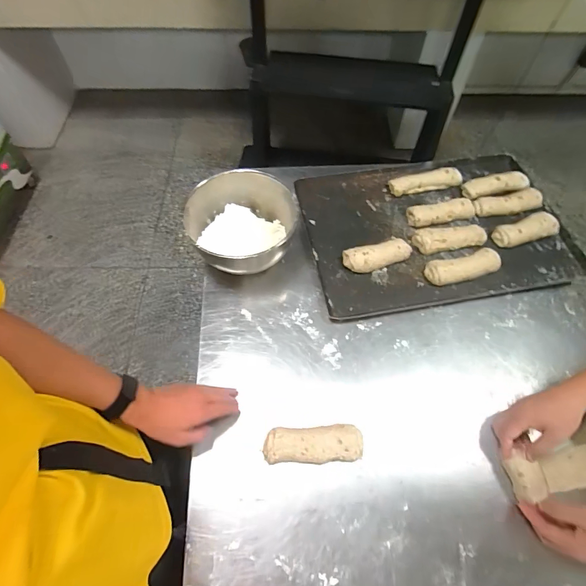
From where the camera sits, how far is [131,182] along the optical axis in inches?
75.30

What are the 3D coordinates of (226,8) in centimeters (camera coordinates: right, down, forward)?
(-26.1, -112.1, 145.6)

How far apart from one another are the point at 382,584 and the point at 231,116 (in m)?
2.132

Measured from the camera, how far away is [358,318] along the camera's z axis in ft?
2.401

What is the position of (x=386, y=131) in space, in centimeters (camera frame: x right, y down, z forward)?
(51.4, -88.9, 203.1)

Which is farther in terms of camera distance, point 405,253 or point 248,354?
point 405,253

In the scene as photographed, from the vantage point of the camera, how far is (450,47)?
1.655 m

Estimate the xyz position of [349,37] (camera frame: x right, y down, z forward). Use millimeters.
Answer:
(290, -1302, 1882)

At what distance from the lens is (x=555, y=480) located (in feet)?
1.983

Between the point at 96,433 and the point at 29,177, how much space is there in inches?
71.87

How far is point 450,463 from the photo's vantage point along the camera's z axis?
2.011ft

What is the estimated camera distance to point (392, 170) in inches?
36.68

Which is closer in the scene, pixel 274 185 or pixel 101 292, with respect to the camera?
pixel 274 185

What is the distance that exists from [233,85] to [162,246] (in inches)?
45.59

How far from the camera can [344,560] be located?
1.764 ft

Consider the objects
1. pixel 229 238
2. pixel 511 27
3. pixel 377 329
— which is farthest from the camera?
pixel 511 27

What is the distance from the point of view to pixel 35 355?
1.403 feet

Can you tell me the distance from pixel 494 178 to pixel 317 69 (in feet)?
3.048

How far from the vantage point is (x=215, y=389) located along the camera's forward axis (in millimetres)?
597

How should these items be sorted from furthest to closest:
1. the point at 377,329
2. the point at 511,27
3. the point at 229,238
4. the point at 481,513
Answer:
the point at 511,27 → the point at 229,238 → the point at 377,329 → the point at 481,513

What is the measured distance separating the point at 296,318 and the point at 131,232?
130.2 cm

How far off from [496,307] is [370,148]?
161.6 cm

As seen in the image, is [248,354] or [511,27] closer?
[248,354]
